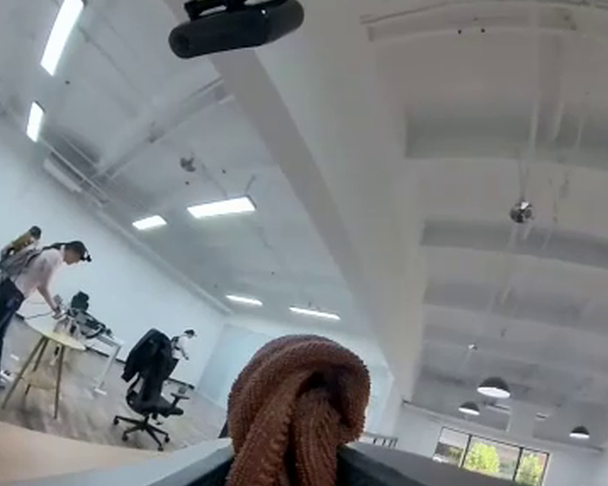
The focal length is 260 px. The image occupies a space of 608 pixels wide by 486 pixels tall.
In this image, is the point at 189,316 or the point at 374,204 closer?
the point at 374,204

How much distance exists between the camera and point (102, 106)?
11.131 ft

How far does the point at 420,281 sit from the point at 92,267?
713.8 centimetres

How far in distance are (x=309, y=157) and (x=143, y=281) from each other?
6721 mm

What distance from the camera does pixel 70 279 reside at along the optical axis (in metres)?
4.76

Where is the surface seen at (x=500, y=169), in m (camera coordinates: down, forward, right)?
(-0.839, 2.322, 1.939)

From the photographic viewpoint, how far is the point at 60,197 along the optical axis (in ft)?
15.46

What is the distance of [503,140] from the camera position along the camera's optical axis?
2078 millimetres

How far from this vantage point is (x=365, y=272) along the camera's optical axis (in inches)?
78.45

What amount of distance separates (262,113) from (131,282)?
6648mm

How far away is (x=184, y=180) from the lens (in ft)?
14.85

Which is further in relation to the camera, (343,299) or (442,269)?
(343,299)

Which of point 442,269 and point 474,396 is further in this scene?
point 474,396

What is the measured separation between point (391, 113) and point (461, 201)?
1.37 m

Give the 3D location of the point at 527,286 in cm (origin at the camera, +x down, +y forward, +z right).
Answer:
(42.3, 307.9, 323.5)

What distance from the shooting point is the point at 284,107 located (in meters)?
1.14

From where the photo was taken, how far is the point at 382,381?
5021mm

